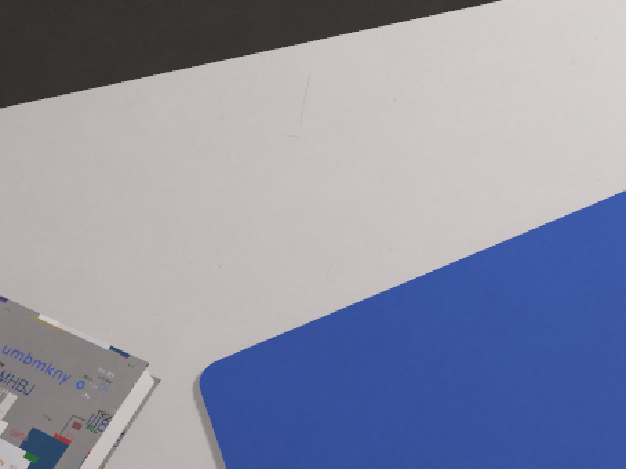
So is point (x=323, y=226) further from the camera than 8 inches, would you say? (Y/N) Y
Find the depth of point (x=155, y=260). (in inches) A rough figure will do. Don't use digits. Twenty inches
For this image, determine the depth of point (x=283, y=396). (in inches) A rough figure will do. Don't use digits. Eighteen inches
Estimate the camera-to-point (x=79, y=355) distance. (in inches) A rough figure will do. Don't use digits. Nineteen inches
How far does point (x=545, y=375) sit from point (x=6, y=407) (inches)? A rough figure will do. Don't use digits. Nine inches
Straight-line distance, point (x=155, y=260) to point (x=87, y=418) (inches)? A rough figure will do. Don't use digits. Three inches
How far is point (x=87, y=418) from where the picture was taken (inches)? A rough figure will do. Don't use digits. Eighteen inches
